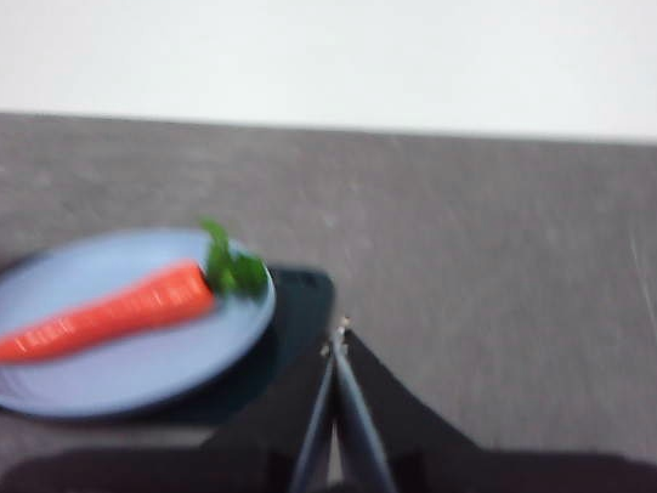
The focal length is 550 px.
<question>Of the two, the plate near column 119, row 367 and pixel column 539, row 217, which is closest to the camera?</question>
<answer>plate near column 119, row 367</answer>
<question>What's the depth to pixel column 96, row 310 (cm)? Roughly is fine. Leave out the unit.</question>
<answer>36</answer>
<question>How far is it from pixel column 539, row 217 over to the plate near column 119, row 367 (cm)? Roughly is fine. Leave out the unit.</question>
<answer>41</answer>
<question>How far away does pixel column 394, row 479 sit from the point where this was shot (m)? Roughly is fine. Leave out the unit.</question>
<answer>0.07</answer>
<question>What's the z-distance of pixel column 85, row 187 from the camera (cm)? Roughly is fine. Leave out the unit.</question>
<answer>61</answer>
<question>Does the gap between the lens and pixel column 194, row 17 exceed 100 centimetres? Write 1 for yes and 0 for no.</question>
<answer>0</answer>
